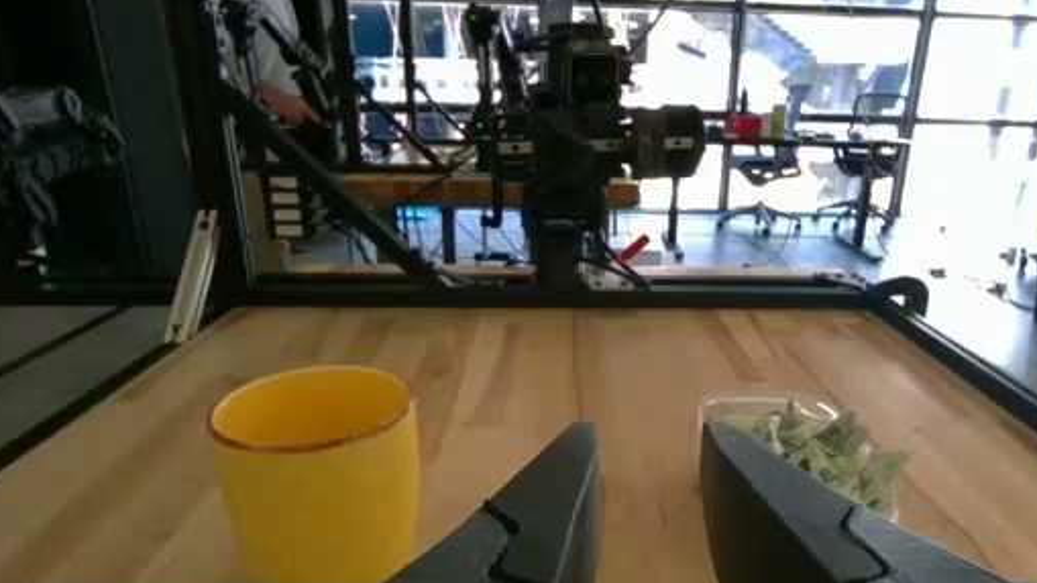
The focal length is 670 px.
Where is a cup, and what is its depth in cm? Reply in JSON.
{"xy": [316, 512], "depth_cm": 27.3}
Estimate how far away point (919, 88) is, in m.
4.50
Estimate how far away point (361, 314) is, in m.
0.72
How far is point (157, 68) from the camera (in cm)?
291.9
